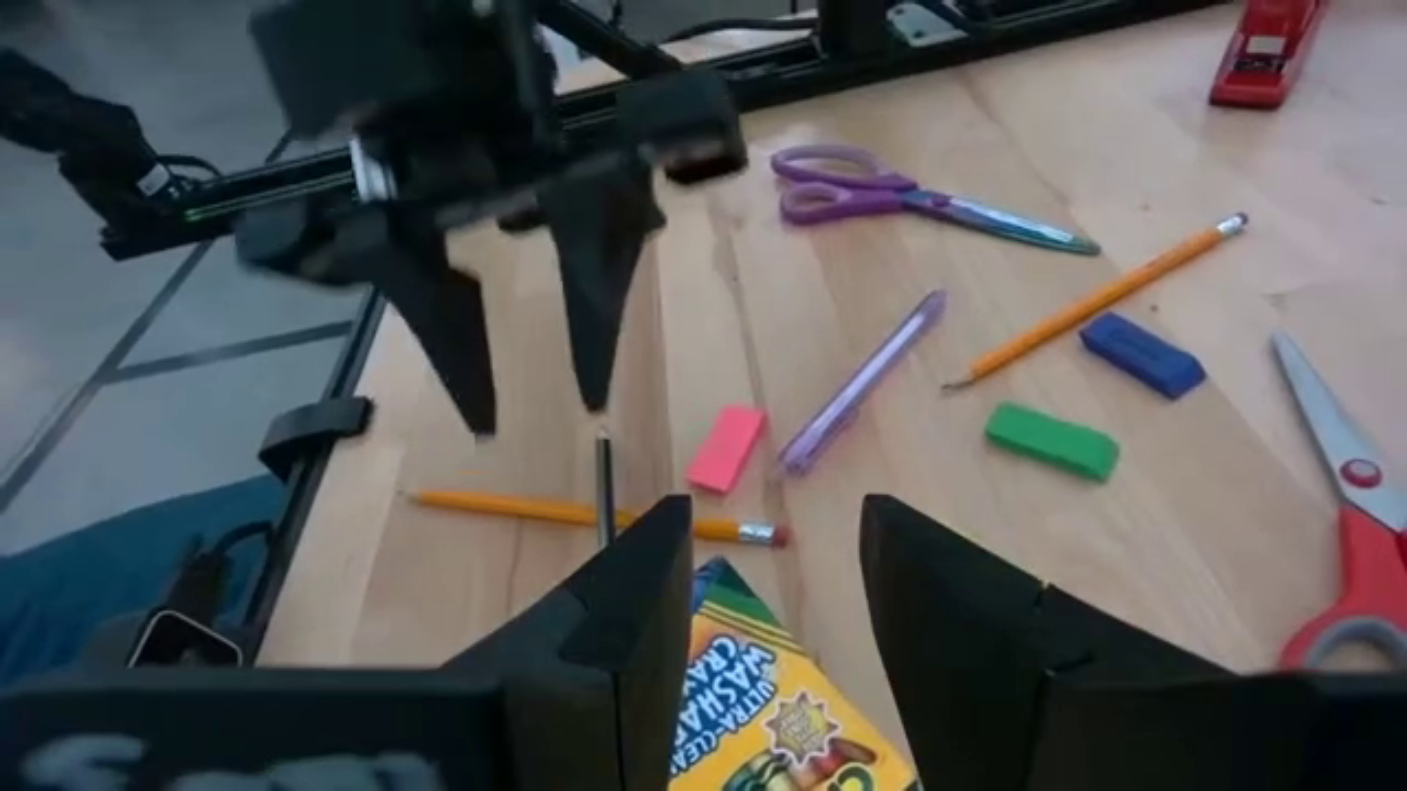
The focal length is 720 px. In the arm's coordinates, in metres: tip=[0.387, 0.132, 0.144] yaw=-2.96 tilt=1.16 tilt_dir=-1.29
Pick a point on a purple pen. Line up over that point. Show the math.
Purple pen: pixel (865, 379)
Spot straight below the gripper: (847, 780)
Error right in the picture ≈ 0.030 m
Error up in the picture ≈ 0.174 m
Picture right, in the arm's axes = (cos(yaw), sin(yaw)) = (cos(-2.96), sin(-2.96)) = (-0.984, -0.181)
Picture up, in the arm's axes = (-sin(yaw), cos(yaw)) = (0.181, -0.984)
Move = error right × picture right + error up × picture up = 0.030 × (-0.984, -0.181) + 0.174 × (0.181, -0.984) = (0.002, -0.177) m
Goal = tip + move = (0.387, 0.132) + (0.002, -0.177) = (0.389, -0.045) m
Length of the move = √(0.002² + (-0.177)²) = 0.177 m
Already lined up (within 0.02 m)? 0.177 ≥ 0.02, so no
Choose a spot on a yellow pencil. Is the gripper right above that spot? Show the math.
Yellow pencil: pixel (570, 517)
Spot straight below the gripper: (847, 780)
Error right in the picture ≈ -0.105 m
Error up in the picture ≈ 0.118 m
Picture right, in the arm's axes = (cos(yaw), sin(yaw)) = (cos(-2.96), sin(-2.96)) = (-0.984, -0.181)
Picture up, in the arm's axes = (-sin(yaw), cos(yaw)) = (0.181, -0.984)
Move = error right × picture right + error up × picture up = -0.105 × (-0.984, -0.181) + 0.118 × (0.181, -0.984) = (0.125, -0.097) m
Goal = tip + move = (0.387, 0.132) + (0.125, -0.097) = (0.512, 0.035) m
Length of the move = √(0.125² + (-0.097)²) = 0.158 m
Lined up (within 0.02 m)? 0.158 ≥ 0.02, so no
